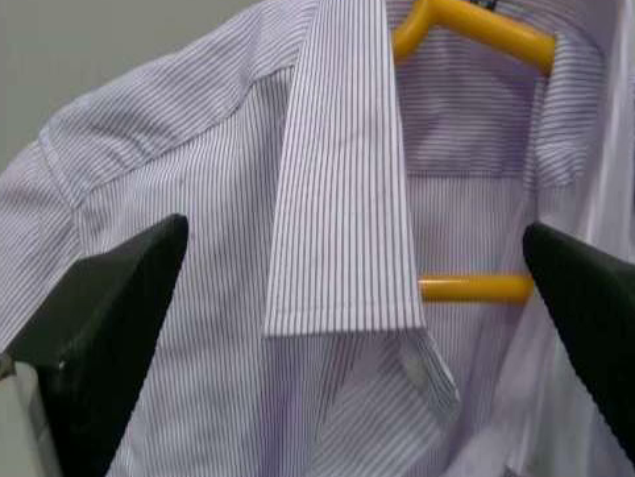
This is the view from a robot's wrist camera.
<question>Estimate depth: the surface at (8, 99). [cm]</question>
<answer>About 49.4 cm.</answer>
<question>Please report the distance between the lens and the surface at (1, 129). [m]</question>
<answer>It's roughly 0.488 m from the lens.</answer>
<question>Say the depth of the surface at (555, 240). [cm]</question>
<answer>I'd say 11.4 cm.</answer>
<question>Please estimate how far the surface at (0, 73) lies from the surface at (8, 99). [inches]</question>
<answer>approx 0.9 in</answer>
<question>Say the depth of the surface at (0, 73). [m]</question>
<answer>Close to 0.490 m.</answer>
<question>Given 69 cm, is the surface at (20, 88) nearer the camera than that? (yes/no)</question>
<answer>Yes</answer>
